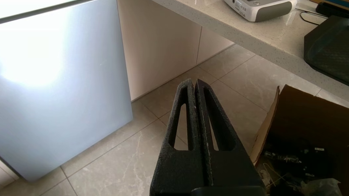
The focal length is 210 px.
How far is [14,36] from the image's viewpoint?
0.675 m

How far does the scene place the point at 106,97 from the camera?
1.107 metres

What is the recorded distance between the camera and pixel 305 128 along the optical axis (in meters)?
1.200

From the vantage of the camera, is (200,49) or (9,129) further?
(200,49)

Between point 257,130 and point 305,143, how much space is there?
0.923 ft

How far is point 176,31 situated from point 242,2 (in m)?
0.778

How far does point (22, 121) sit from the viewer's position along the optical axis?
0.858 meters

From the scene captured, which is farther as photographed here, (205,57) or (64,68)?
(205,57)

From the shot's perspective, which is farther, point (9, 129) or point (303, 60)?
point (9, 129)

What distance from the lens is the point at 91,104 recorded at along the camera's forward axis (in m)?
1.067

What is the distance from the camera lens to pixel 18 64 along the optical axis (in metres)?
0.729

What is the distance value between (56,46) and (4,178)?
0.761 meters

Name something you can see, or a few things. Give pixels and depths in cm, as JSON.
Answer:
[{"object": "tiled floor", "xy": [123, 158], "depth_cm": 123.8}, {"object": "open cardboard box", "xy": [313, 128], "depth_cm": 117.4}]

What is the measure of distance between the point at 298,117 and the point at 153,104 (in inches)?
35.60

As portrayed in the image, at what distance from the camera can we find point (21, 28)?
674 millimetres

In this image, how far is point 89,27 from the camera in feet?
2.727

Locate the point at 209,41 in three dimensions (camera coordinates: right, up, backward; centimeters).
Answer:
(27.9, 44.4, -166.3)

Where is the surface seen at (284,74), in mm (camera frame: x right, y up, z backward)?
(950, 205, -1825)
